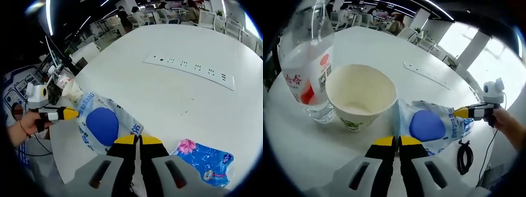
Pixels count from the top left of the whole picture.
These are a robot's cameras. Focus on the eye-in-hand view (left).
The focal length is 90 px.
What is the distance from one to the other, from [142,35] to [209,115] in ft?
1.884

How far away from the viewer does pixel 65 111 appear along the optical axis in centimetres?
17.8

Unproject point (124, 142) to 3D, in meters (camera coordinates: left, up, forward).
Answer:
(0.013, -0.052, 0.085)

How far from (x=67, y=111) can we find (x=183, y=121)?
278mm

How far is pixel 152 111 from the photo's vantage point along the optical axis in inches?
6.56

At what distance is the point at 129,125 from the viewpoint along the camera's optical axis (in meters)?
0.144

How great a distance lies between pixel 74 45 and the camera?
3200 millimetres

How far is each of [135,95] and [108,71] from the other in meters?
0.186

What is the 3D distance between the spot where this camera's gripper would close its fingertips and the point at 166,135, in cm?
4.3

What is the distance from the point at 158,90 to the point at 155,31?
1.612 ft

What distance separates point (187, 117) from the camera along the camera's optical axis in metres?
0.134

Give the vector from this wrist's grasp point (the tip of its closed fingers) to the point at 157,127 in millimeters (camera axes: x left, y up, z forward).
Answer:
(-27, -2, 18)

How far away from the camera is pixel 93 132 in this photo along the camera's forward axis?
0.172 m

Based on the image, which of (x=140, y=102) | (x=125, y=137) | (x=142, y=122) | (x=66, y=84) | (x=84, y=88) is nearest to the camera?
(x=125, y=137)

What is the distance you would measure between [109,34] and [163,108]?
15.888ft

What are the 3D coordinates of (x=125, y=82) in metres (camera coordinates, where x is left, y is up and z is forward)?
(0.031, 0.037, 0.244)

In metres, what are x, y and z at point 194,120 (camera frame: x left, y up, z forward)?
(-0.106, -0.044, 0.125)

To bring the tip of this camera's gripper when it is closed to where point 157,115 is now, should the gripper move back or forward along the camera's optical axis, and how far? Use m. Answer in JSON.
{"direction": "forward", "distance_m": 0.031}

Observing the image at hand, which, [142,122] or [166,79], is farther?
[166,79]

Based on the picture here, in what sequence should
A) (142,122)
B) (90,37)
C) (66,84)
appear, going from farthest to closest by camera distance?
(90,37)
(66,84)
(142,122)

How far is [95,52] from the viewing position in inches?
64.71

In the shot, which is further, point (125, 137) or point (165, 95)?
point (165, 95)

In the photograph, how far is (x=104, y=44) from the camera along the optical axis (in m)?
3.232

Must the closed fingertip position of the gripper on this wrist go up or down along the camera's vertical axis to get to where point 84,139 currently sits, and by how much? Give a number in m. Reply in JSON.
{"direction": "down", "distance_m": 0.056}

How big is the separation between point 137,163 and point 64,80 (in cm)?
32.4

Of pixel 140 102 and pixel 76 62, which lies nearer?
pixel 140 102

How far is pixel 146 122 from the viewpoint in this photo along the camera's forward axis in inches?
6.23
